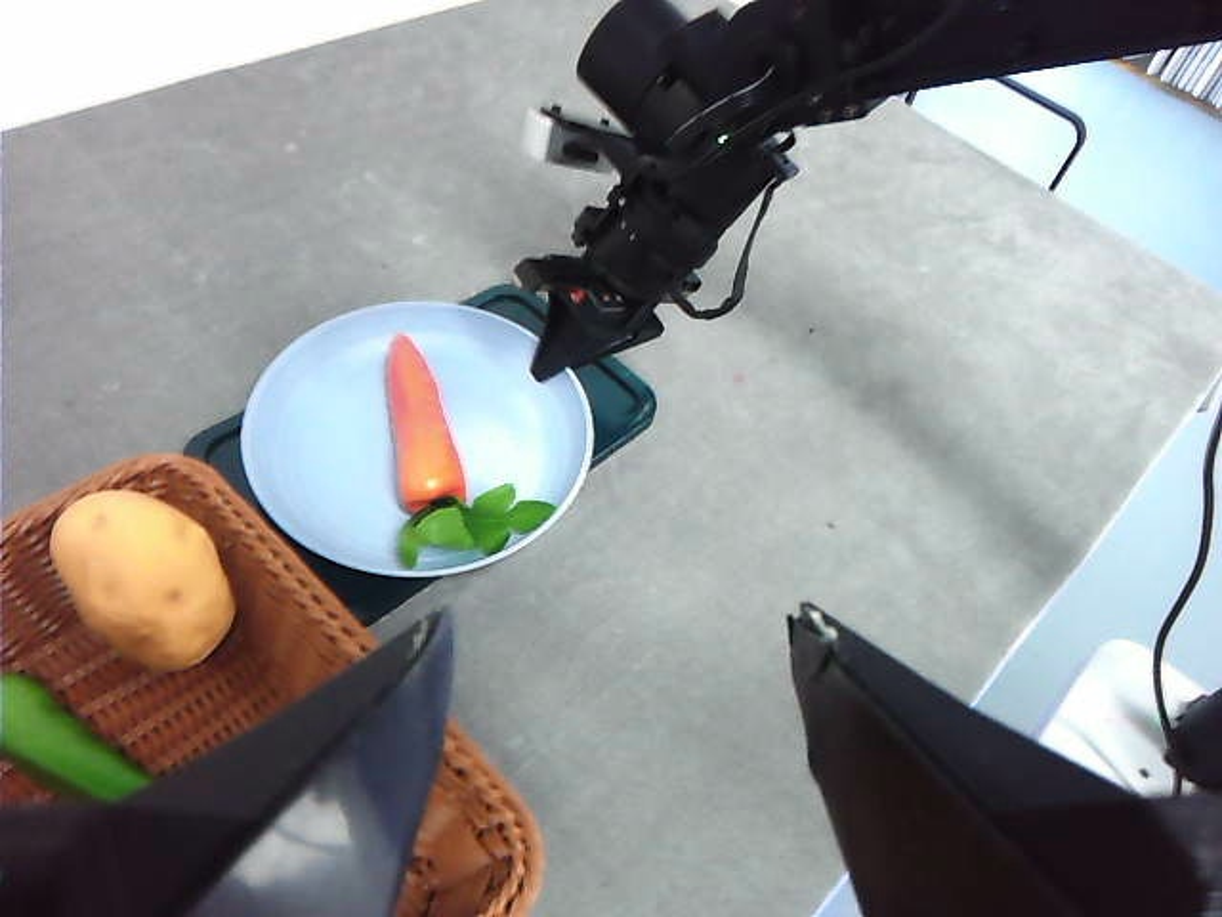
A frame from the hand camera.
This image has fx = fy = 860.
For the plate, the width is 8.1 inches.
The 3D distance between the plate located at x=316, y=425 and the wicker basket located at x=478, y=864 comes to 11.4 inches.
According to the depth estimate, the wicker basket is 14.7 inches from the camera.
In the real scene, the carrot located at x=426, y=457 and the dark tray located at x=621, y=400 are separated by 6.4 inches, point to point.
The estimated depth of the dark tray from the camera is 24.1 inches.
